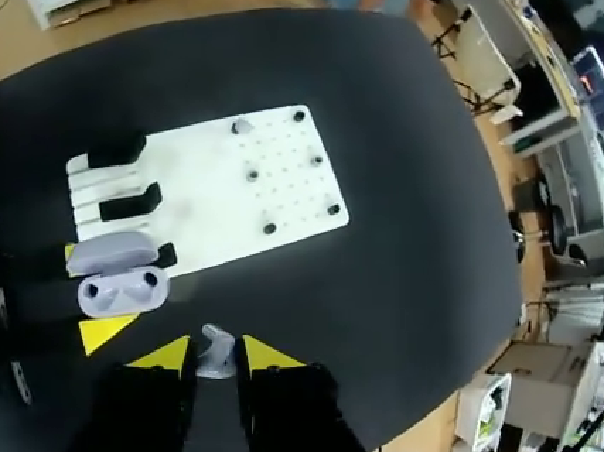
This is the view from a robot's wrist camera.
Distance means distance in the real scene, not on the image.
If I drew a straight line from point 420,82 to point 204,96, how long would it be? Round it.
about 38 cm

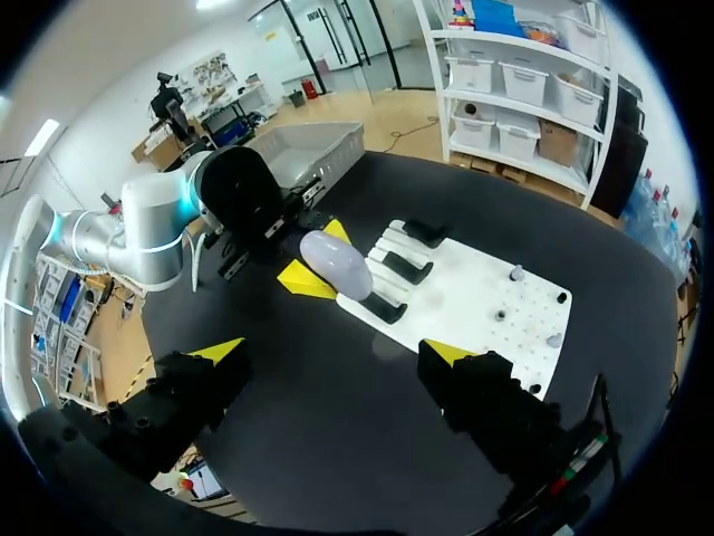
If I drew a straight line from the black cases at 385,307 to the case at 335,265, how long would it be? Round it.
about 14 cm

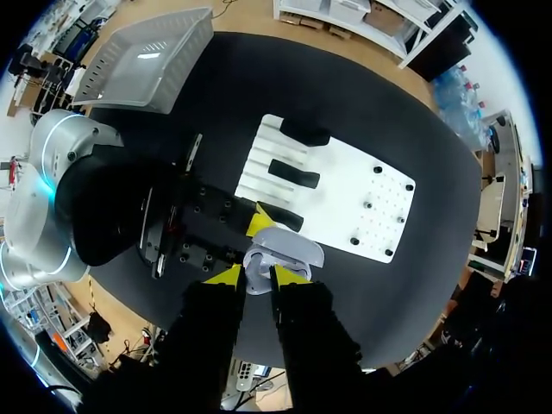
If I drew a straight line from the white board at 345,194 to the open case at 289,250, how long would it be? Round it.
about 19 cm

